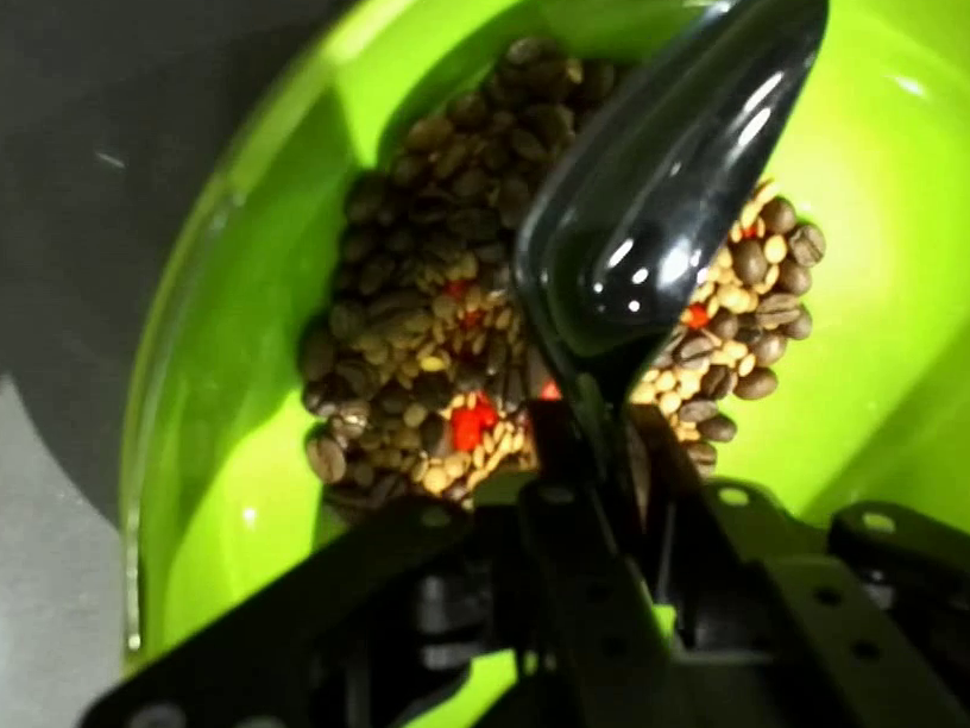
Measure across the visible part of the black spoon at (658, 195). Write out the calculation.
Actual size ≈ 2.9 cm
Edges: (568, 151), (727, 229)
Apparent size = √((727 - 568)² + (229 - 151)²) = 177 px
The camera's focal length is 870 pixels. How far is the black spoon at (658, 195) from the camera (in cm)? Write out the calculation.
Depth = focal length × actual size / apparent size = 870 × 2.9 / 177 = 14.3 cm
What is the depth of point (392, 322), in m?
0.187
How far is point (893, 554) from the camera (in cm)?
11.4
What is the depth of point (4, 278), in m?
0.174
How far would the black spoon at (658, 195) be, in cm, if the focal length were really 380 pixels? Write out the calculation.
Depth = focal length × actual size / apparent size = 380 × 2.9 / 177 = 6.2 cm
